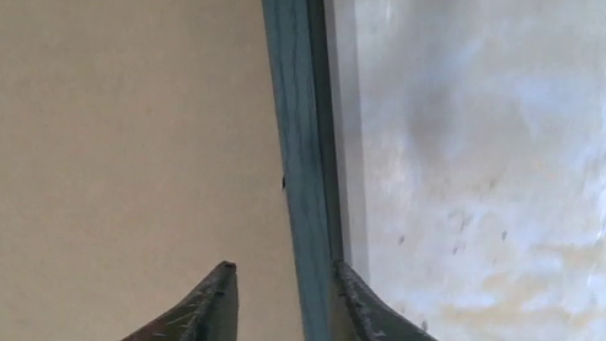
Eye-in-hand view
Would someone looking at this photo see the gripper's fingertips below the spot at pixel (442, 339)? No.
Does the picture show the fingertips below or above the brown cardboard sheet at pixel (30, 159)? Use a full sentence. The fingertips appear below the brown cardboard sheet at pixel (30, 159) in the picture.
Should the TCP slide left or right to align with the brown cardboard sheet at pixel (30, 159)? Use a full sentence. Measured against the claw, the brown cardboard sheet at pixel (30, 159) lies left.
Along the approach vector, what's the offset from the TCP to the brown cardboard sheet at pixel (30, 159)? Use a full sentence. The along-axis distance from the fingertips to the brown cardboard sheet at pixel (30, 159) works out to 8.8 cm.
